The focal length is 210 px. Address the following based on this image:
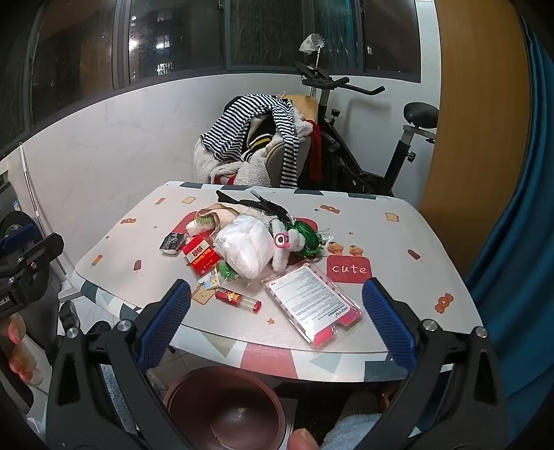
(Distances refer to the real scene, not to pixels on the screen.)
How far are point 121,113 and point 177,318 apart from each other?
126.6 centimetres

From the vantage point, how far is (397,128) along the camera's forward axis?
1061mm

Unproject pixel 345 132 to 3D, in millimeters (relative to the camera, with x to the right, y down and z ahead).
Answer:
(496, -655, 1413)

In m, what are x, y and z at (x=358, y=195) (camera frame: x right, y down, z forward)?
(0.273, -0.088, 0.683)

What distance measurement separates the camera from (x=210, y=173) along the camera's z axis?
1.056 metres

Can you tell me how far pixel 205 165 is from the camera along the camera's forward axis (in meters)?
1.069

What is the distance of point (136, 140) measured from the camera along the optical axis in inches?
37.48

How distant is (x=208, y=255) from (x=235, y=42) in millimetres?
1594

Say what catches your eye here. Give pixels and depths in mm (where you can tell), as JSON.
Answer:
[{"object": "crumpled clear bag", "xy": [248, 251]}, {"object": "plush toy", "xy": [287, 249], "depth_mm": 409}, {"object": "green tinsel", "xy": [306, 239], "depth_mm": 426}, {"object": "brown bin", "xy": [222, 408]}, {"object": "red tube", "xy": [238, 300], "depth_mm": 344}, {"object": "flat pink blister pack", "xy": [315, 306], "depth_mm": 336}]

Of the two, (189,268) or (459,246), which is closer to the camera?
(189,268)

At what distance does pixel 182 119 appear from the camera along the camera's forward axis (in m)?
1.068

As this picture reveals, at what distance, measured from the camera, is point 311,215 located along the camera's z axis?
581mm

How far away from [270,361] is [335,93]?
1.634 m

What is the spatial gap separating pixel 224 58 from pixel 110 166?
40.69 inches

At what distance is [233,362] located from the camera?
0.868 feet

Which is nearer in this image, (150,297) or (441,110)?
(150,297)

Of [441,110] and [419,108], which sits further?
[419,108]

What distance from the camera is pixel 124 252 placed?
1.492 ft
